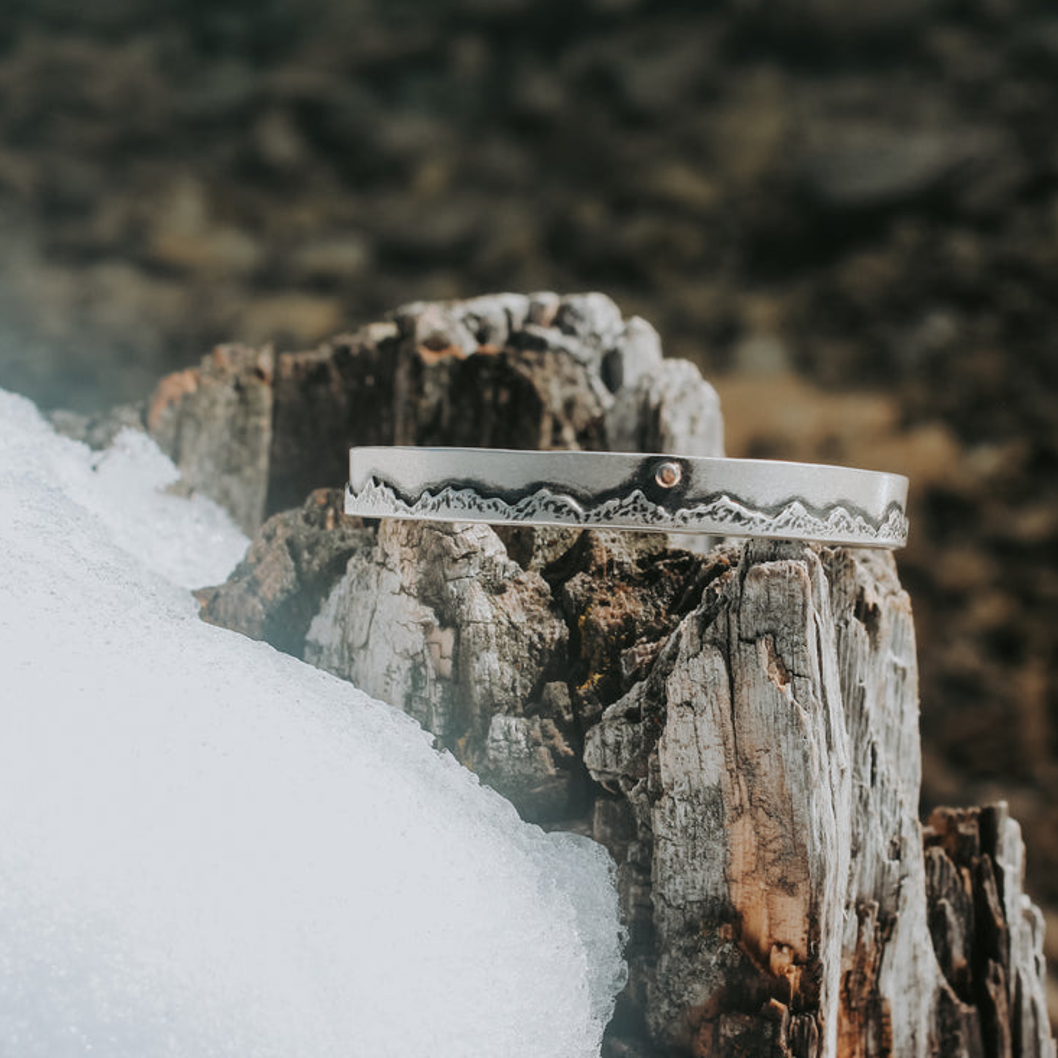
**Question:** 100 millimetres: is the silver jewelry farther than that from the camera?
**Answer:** Yep.

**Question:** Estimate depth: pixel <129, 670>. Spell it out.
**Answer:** One hundred forty-one millimetres.

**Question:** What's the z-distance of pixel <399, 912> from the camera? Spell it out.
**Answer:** One hundred thirty-five millimetres.

